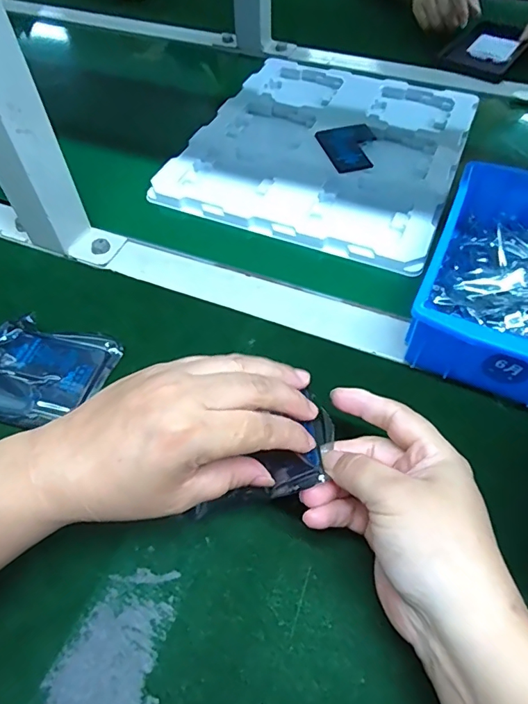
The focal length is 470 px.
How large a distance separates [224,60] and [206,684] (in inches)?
50.57

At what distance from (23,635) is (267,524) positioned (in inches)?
5.66

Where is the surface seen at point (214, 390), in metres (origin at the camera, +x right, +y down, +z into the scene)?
(-0.024, 0.018, 0.220)

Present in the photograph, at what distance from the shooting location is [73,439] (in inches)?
8.55

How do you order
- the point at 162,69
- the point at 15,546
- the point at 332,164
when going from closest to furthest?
1. the point at 15,546
2. the point at 332,164
3. the point at 162,69

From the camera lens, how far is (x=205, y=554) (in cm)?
27.3

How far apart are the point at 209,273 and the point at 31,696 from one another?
0.312 meters

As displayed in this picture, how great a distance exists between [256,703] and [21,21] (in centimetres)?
100.0

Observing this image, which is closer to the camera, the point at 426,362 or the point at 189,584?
the point at 189,584

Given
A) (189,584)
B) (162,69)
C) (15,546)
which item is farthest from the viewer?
(162,69)

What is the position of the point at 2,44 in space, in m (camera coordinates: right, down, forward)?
(-0.173, -0.203, 0.307)

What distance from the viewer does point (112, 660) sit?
9.55 inches

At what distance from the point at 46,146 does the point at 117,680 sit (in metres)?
0.367

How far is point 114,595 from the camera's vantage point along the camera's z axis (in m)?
0.260

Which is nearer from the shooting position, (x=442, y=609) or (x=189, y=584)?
(x=442, y=609)

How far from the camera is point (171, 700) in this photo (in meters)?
0.233

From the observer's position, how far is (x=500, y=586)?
18.7cm

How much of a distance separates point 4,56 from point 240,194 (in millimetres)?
227

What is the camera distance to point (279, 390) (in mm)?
239

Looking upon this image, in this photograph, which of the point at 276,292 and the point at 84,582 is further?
the point at 276,292

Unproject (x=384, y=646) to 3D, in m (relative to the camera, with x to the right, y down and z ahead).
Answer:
(0.063, 0.155, 0.244)

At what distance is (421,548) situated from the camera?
0.194 meters

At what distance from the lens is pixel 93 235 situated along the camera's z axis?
432 millimetres
